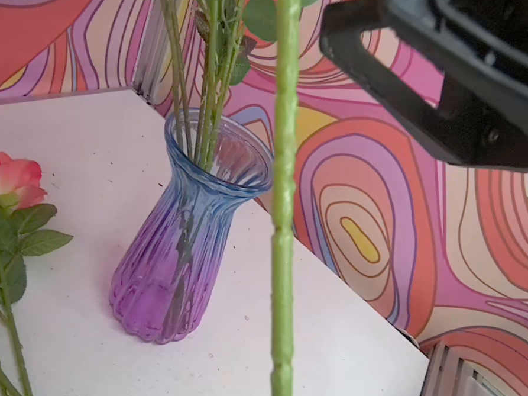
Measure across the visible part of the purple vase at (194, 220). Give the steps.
Real size ≈ 22.5 cm
Opposite edges: (154, 342), (229, 119)
Size in the image = √((229 − 154)² + (342 − 119)²) = 235 px
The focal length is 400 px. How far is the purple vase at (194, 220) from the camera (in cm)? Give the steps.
Depth = focal length × real size / size in the image = 400 × 22.5 / 235 = 38.3 cm
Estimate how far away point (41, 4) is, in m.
0.568
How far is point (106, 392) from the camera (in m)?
0.377
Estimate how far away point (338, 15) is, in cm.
13.8
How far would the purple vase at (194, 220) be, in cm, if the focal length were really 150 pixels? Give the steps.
Depth = focal length × real size / size in the image = 150 × 22.5 / 235 = 14.4 cm
